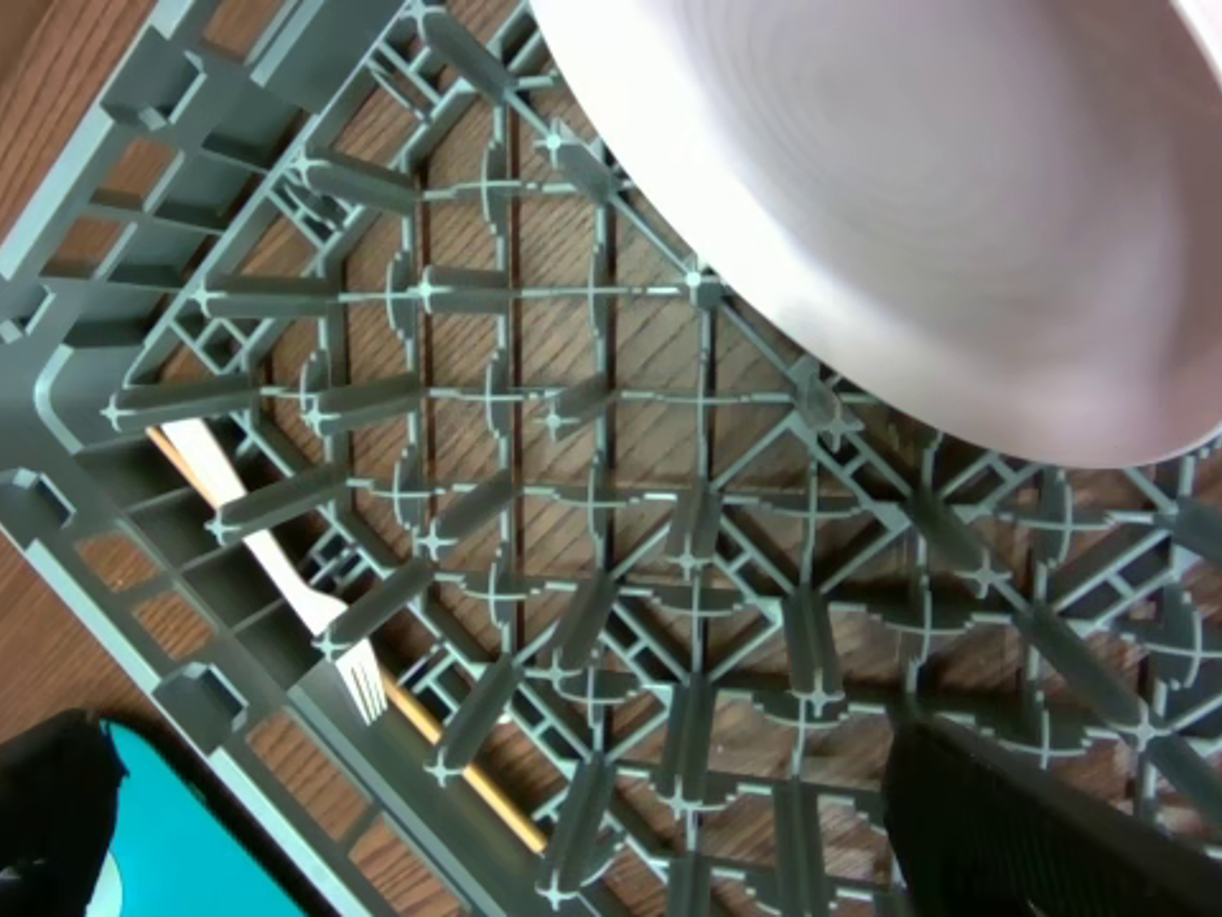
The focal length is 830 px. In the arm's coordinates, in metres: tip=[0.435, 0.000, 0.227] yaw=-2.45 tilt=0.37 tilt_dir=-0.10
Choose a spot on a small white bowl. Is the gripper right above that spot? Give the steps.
Small white bowl: pixel (991, 182)
Going straight down, the gripper lands at: (662, 451)
Gap right in the picture ≈ 0.076 m
Gap up in the picture ≈ 0.080 m
Picture right, in the arm's axes = (cos(yaw), sin(yaw)) = (cos(-2.45), sin(-2.45)) = (-0.770, -0.638)
Picture up, in the arm's axes = (-sin(yaw), cos(yaw)) = (0.638, -0.770)
Move = gap right * picture right + gap up * picture up = 0.076 * (-0.770, -0.638) + 0.080 * (0.638, -0.770) = (-0.007, -0.110) m
Target = tip + move = (0.435, 0.000) + (-0.007, -0.110) = (0.428, -0.110) m
Length of the move = sqrt((-0.007)^2 + (-0.110)^2) = 0.110 m
Lined up (within 0.02 m)? 0.110 >= 0.02, so no
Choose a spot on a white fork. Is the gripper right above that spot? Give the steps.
White fork: pixel (197, 462)
Going straight down, the gripper lands at: (662, 451)
Gap right in the picture ≈ -0.193 m
Gap up in the picture ≈ -0.012 m
Picture right, in the arm's axes = (cos(yaw), sin(yaw)) = (cos(-2.45), sin(-2.45)) = (-0.770, -0.638)
Picture up, in the arm's axes = (-sin(yaw), cos(yaw)) = (0.638, -0.770)
Move = gap right * picture right + gap up * picture up = -0.193 * (-0.770, -0.638) + (-0.012) * (0.638, -0.770) = (0.141, 0.132) m
Target = tip + move = (0.435, 0.000) + (0.141, 0.132) = (0.576, 0.132) m
Length of the move = sqrt(0.141^2 + 0.132^2) = 0.193 m
Lined up (within 0.02 m)? 0.193 >= 0.02, so no
